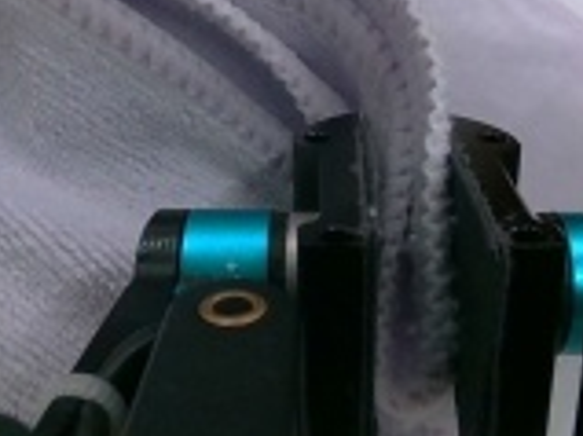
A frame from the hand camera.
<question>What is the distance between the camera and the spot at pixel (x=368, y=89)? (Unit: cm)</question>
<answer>Roughly 11.4 centimetres</answer>
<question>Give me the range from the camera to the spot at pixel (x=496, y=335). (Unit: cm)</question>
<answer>Roughly 7.8 centimetres</answer>
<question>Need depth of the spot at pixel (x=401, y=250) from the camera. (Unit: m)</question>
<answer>Roughly 0.095 metres</answer>
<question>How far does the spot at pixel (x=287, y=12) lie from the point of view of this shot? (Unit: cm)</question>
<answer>Roughly 12.0 centimetres</answer>
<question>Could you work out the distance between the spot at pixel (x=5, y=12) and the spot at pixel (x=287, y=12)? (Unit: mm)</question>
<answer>Roughly 41 millimetres</answer>
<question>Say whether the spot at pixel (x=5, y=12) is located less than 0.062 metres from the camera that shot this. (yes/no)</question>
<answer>No</answer>
